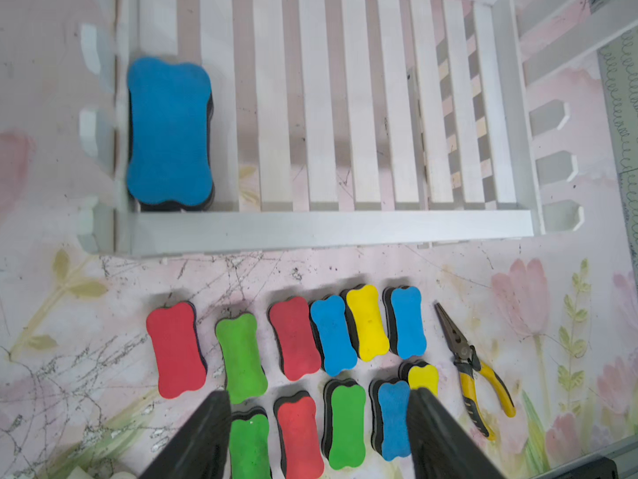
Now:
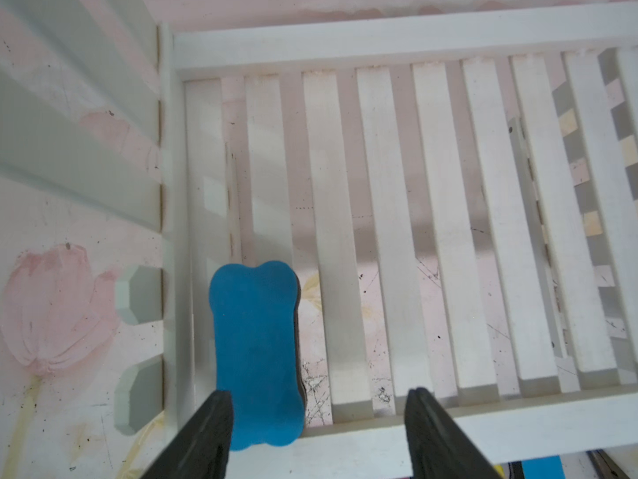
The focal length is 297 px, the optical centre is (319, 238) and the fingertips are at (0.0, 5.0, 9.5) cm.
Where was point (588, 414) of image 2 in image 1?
[433, 219]
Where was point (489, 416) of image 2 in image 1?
[373, 211]
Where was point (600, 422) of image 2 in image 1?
[440, 225]
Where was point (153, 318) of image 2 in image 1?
[110, 91]
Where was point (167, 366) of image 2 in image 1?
[119, 134]
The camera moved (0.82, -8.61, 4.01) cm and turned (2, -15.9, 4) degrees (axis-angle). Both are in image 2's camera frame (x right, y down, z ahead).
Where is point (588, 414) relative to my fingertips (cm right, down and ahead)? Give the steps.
Match in image 1: (433, 219)
Lens distortion: small
Without the rotation = (433, 219) rotated by (-2, 15.9, -4) degrees = (540, 215)
Parallax in y = 215 − 414 = -199 px
Pixels from centre = 215 − 238 = -23 px
Depth = (focal length × move down − pixels from centre × move ahead) / parallax = (297 × (-8.61) − (-23) × 4.01) / (-199) = (-2557.17 − (-92.23)) / (-199) = -2464.94 / (-199) = 12.4 cm
Right of the camera ≈ 11.3 cm
Down from the camera ≈ 6.9 cm
Offset = (right, down, depth) − fingertips = (11.3, 6.9, 12.4) − (0.0, 5.0, 9.5) = (11.3, 1.9, 2.9) cm
Would closing now pinch that exact spot? no
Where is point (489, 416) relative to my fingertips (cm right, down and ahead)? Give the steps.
Match in image 1: (373, 211)
Lens distortion: small
Without the rotation = (373, 211) rotated by (-2, 15.9, -4) degrees = (463, 212)
Parallax in y = 212 − 416 = -204 px
Pixels from centre = 212 − 238 = -26 px
Depth = (focal length × move down − pixels from centre × move ahead) / parallax = (297 × (-8.61) − (-26) × 4.01) / (-204) = (-2557.17 − (-104.26)) / (-204) = -2452.91 / (-204) = 12.0 cm
Right of the camera ≈ 6.8 cm
Down from the camera ≈ 6.7 cm
Offset = (right, down, depth) − fingertips = (6.8, 6.7, 12.0) − (0.0, 5.0, 9.5) = (6.8, 1.7, 2.5) cm
Would closing now pinch that exact spot? no
